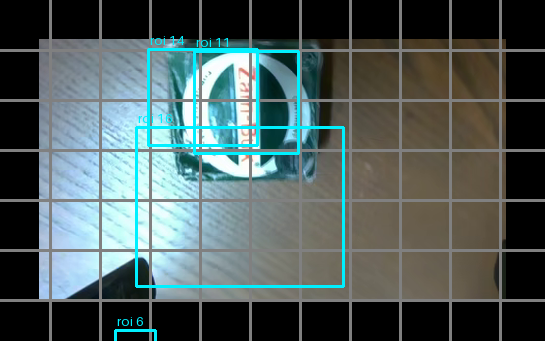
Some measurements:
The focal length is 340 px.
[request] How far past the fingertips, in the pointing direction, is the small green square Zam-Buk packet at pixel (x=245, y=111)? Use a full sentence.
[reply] The gripper's remaining advance to be level with the small green square Zam-Buk packet at pixel (x=245, y=111) is 64 millimeters.
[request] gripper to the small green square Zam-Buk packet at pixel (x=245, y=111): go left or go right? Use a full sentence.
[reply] Horizontally, the small green square Zam-Buk packet at pixel (x=245, y=111) is offset from the gripper to the left.
